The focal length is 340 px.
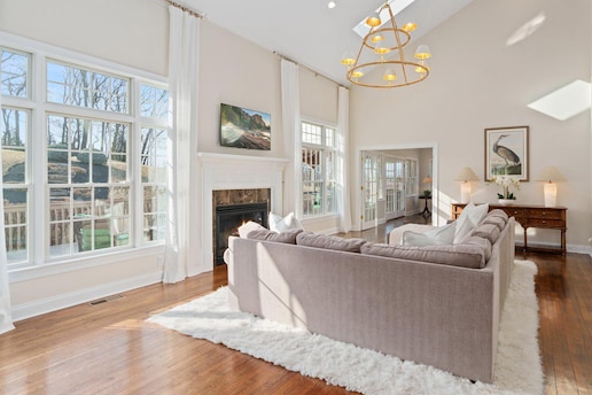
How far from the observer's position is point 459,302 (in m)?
2.14

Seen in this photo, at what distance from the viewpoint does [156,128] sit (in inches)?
180

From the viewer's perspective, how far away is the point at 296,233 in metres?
3.09

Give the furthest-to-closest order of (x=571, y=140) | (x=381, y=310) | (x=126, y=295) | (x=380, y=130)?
(x=380, y=130) > (x=571, y=140) > (x=126, y=295) > (x=381, y=310)

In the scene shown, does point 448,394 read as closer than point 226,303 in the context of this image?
Yes

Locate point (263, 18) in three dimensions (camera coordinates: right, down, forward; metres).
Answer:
(-0.49, -2.77, 5.23)

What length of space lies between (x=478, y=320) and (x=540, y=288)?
2.52 meters

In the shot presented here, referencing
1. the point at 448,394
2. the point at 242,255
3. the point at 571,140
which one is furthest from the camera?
the point at 571,140

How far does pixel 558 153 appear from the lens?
18.8 ft

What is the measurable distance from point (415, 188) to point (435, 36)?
19.5 ft

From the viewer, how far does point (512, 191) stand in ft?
20.4

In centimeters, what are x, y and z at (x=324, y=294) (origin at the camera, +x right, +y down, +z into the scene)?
(23, 77, 277)

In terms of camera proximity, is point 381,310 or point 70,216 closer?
point 381,310

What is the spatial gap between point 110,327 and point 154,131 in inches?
95.3

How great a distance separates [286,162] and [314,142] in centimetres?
133

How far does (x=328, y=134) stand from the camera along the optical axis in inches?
308

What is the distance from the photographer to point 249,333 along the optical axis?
2953 millimetres

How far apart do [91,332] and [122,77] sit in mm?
2779

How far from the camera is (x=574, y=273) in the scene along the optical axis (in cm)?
444

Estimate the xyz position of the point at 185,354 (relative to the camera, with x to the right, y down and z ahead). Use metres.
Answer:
(-0.82, 1.16, 2.71)

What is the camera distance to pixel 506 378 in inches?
84.5

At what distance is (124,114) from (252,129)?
2025 mm

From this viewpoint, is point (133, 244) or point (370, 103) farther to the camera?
point (370, 103)
